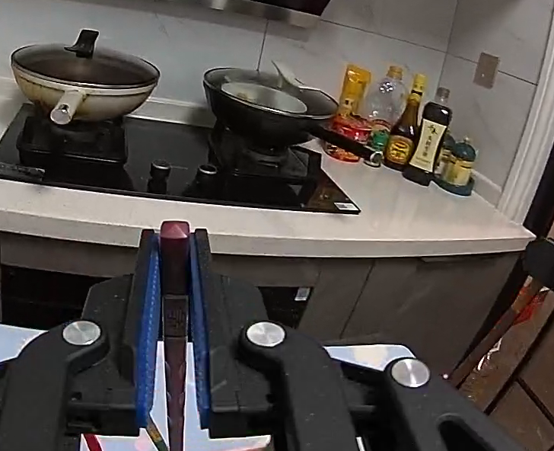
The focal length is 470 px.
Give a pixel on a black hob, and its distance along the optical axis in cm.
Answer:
[173, 171], 94.3 cm

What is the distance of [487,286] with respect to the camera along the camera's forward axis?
117.7cm

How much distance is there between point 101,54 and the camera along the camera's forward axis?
0.887m

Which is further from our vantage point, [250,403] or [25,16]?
[25,16]

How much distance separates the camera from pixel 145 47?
1133 millimetres

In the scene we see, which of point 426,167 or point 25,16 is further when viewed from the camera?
point 426,167

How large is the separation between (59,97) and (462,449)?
856mm

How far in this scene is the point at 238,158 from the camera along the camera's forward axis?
1044 millimetres

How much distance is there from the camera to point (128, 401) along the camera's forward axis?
0.070m

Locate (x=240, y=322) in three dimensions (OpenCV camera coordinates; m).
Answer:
(-0.007, 0.019, 0.092)

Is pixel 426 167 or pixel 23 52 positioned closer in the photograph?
pixel 23 52

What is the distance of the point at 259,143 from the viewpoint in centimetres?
103.2

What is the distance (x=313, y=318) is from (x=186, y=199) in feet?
1.226

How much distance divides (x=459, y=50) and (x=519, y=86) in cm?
30.6

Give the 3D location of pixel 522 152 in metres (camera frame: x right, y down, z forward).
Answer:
(0.683, -0.156, 1.154)

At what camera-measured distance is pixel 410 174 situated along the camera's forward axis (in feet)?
4.234

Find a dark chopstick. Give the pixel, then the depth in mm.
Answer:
[175,357], 127 mm

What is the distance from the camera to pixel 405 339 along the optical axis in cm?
115.2

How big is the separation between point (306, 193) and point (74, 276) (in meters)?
0.506
